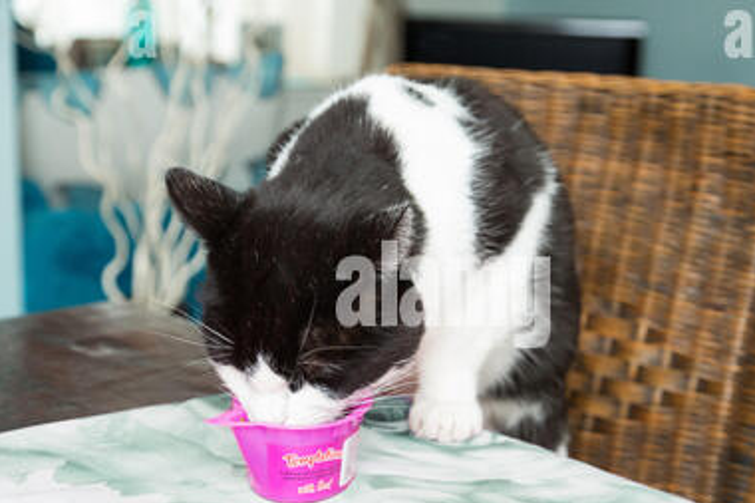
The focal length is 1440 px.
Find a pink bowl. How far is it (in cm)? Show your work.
Position in the image: (297, 454)
Edges: (207, 420), (354, 460)
Apparent size = √((354 - 207)² + (460 - 420)²) = 152 px
Real size ≈ 8.3 cm
Distance = focal length · real size / apparent size = 1440 · 8.3 / 152 = 78.6 cm
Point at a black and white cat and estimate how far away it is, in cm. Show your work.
Position in the image: (434, 223)
Edges: (187, 223), (577, 291)
Apparent size = √((577 - 187)² + (291 - 223)²) = 396 px
Real size ≈ 25.7 cm
Distance = focal length · real size / apparent size = 1440 · 25.7 / 396 = 93.5 cm
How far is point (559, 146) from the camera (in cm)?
118.4
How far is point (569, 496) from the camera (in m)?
0.792
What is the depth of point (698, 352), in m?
1.094
